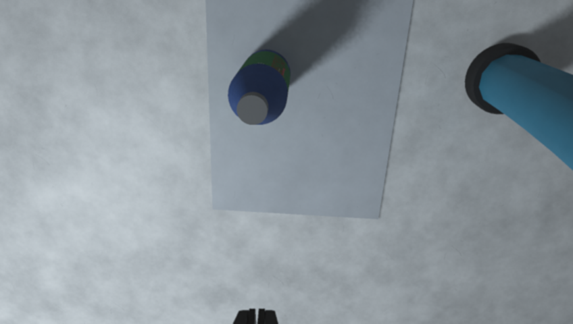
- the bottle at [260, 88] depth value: 41.4cm
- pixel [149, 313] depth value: 74.1cm
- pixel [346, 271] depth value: 68.5cm
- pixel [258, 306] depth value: 72.3cm
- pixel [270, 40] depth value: 53.5cm
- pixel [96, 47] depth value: 55.1cm
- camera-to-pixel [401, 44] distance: 53.0cm
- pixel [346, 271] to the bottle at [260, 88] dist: 39.6cm
